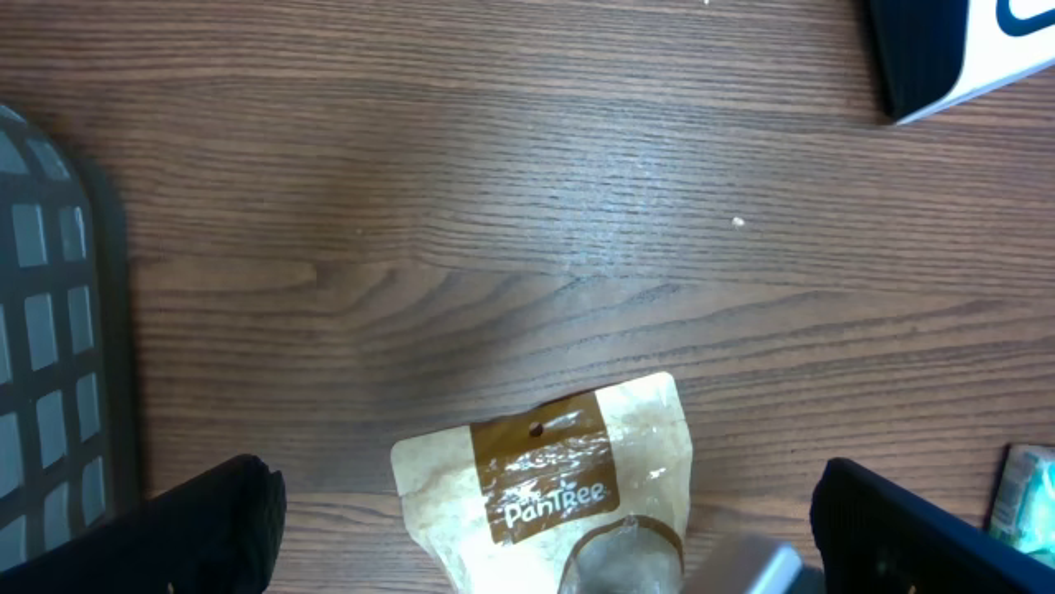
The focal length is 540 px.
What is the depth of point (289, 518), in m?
0.284
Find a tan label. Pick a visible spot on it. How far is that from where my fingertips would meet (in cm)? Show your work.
Where the fingertips would meet: pixel (523, 488), depth ≈ 9.5 cm
Tan label: pixel (544, 447), depth ≈ 27.4 cm
Forward = object depth − fingertip depth = 27.4 − 9.5 = 17.9 cm
Right of the fingertips ≈ 0.9 cm
Down from the fingertips ≈ 4.3 cm
Total distance = √(forward² + right² + down²) = √(17.9² + 0.9² + 4.3²) = 18.4 cm
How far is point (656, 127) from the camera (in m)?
0.271
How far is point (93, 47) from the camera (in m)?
0.244
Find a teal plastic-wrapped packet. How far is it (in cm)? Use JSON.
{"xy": [1024, 505], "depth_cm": 29.8}
